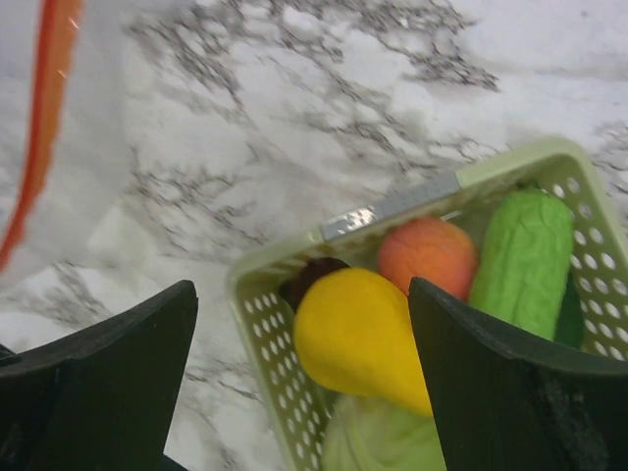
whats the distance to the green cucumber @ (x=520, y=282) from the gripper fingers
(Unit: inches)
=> about 4.6 inches
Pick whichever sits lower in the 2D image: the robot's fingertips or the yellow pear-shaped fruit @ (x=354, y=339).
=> the yellow pear-shaped fruit @ (x=354, y=339)
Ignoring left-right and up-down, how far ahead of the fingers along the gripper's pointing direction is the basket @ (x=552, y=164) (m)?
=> about 0.086 metres
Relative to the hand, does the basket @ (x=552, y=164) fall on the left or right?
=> right
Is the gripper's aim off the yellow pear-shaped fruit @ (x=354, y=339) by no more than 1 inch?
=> no
